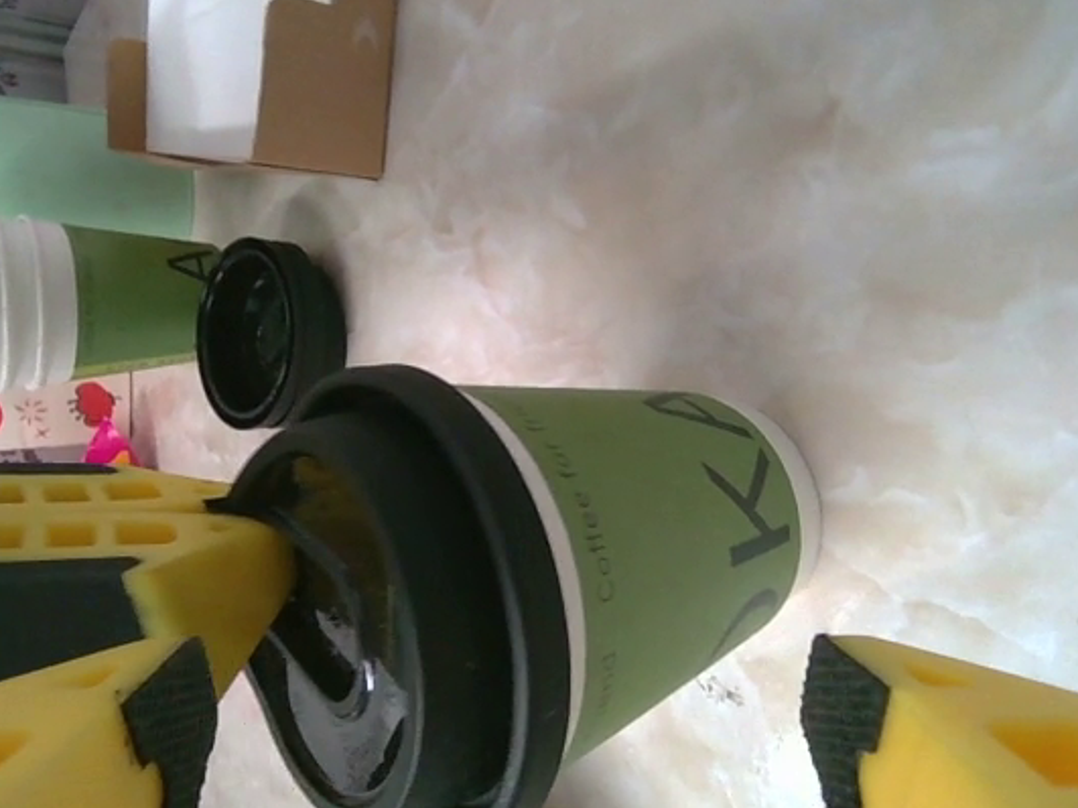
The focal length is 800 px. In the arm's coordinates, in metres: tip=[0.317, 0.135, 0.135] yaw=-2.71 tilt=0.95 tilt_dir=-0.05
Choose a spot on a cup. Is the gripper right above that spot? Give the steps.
Cup: pixel (530, 559)
Spot straight below the gripper: (959, 511)
Gap right in the picture ≈ -0.019 m
Gap up in the picture ≈ 0.007 m (measured in the arm's xy plane; from this camera angle, the point appears below the landing spot)
Picture right, in the arm's axes = (cos(yaw), sin(yaw)) = (cos(-2.71), sin(-2.71)) = (-0.908, -0.418)
Picture up, in the arm's axes = (-sin(yaw), cos(yaw)) = (0.418, -0.908)
Move = gap right × picture right + gap up × picture up = -0.019 × (-0.908, -0.418) + 0.007 × (0.418, -0.908) = (0.020, 0.002) m
Goal = tip + move = (0.317, 0.135) + (0.020, 0.002) = (0.337, 0.137) m
Distance to move = √(0.020² + 0.002²) = 0.02010 m
Lined up (within 0.02 m)? 0.02010 ≥ 0.02, so no
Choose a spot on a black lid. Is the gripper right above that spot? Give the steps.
Black lid: pixel (273, 329)
Spot straight below the gripper: (959, 511)
Gap right in the picture ≈ -0.301 m
Gap up in the picture ≈ 0.040 m
Picture right, in the arm's axes = (cos(yaw), sin(yaw)) = (cos(-2.71), sin(-2.71)) = (-0.908, -0.418)
Picture up, in the arm's axes = (-sin(yaw), cos(yaw)) = (0.418, -0.908)
Move = gap right × picture right + gap up × picture up = -0.301 × (-0.908, -0.418) + 0.040 × (0.418, -0.908) = (0.290, 0.089) m
Goal = tip + move = (0.317, 0.135) + (0.290, 0.089) = (0.607, 0.224) m
Distance to move = √(0.290² + 0.089²) = 0.303 m
Lined up (within 0.02 m)? 0.303 ≥ 0.02, so no
